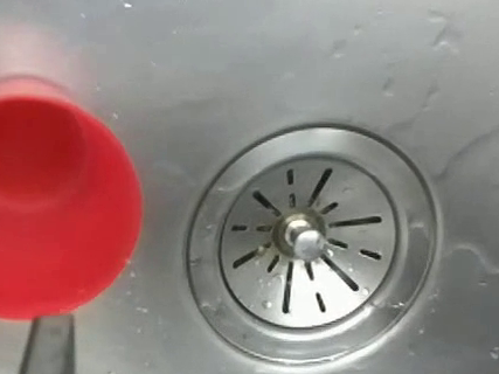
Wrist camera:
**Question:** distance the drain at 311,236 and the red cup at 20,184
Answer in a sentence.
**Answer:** I'd say 5.1 inches.

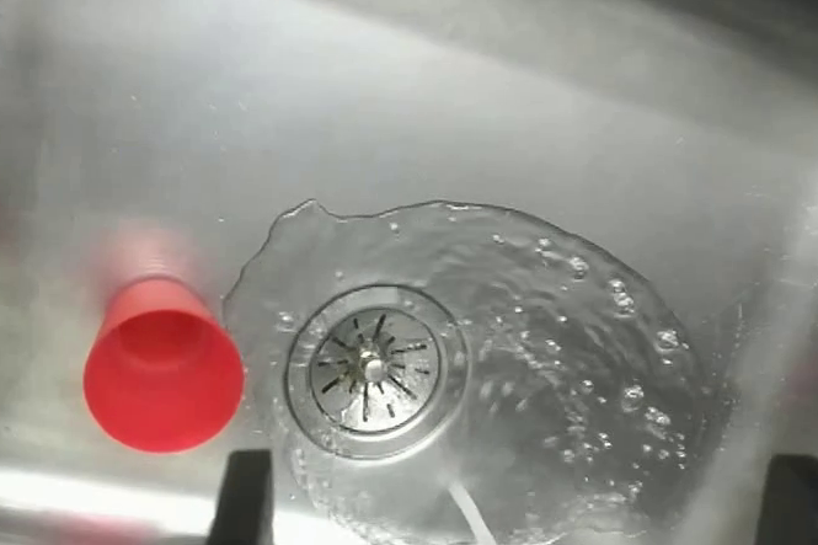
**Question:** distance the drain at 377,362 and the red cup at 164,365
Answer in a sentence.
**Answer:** I'd say 4.9 inches.

